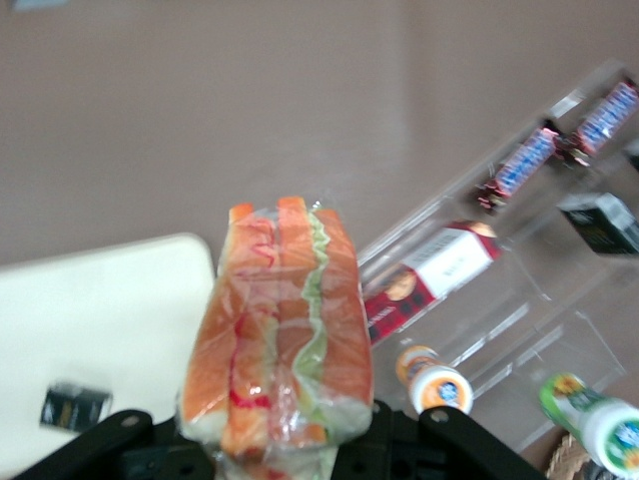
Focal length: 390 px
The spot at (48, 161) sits 51.3 centimeters from the camera.
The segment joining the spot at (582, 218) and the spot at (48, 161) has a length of 65.9 centimeters.
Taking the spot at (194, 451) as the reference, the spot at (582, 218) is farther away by 31.7 centimeters.
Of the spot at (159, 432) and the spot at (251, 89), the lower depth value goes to the spot at (159, 432).
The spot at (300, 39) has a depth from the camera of 51.2 centimeters.
